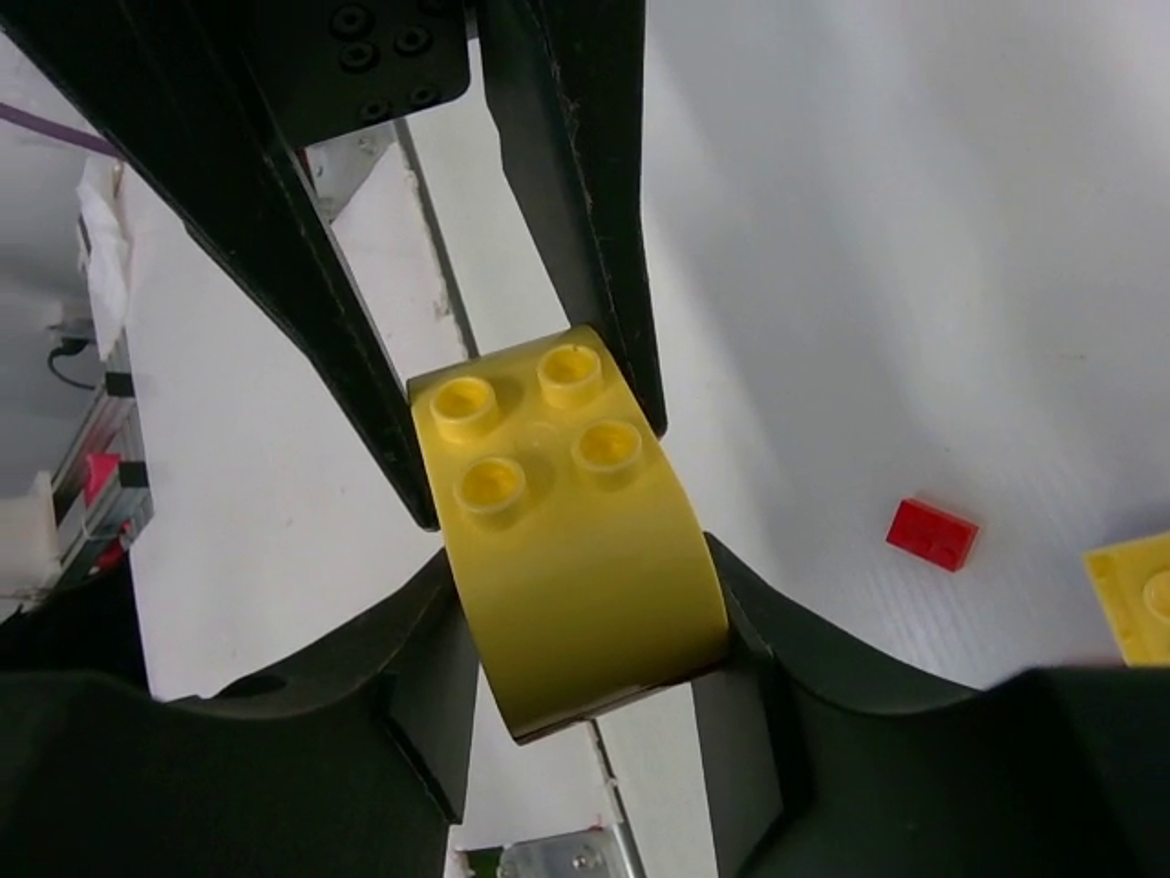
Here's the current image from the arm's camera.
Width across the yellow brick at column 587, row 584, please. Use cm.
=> roughly 3.1 cm
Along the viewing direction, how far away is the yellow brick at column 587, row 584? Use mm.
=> roughly 89 mm
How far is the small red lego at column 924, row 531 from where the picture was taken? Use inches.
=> roughly 9.4 in
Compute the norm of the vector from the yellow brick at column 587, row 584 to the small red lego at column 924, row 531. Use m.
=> roughly 0.186 m
